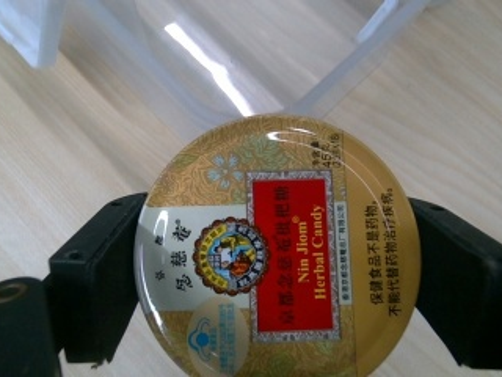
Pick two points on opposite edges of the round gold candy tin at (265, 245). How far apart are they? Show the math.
True span ≈ 6.1 cm
Opposite edges: (135, 245), (418, 245)
Apparent span = 418 - 135 = 283 px
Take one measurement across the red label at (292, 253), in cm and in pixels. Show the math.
True span ≈ 3.2 cm
Opposite edges: (289, 180), (296, 331)
Apparent span = sqrt((296 - 289)^2 + (331 - 180)^2) = 151 px
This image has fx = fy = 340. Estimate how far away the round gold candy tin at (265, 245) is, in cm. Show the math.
Depth = focal length * true span / apparent span = 340 * 6.1 / 283 = 7.3 cm
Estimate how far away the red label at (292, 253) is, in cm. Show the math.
Depth = focal length * true span / apparent span = 340 * 3.2 / 151 = 7.2 cm
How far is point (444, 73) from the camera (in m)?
0.257
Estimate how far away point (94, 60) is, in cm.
24.8
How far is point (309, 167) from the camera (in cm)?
7.4
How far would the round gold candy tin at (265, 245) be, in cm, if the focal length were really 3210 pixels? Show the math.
Depth = focal length * true span / apparent span = 3210 * 6.1 / 283 = 69.2 cm
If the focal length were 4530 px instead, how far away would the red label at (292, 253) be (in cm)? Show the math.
Depth = focal length * true span / apparent span = 4530 * 3.2 / 151 = 96.0 cm
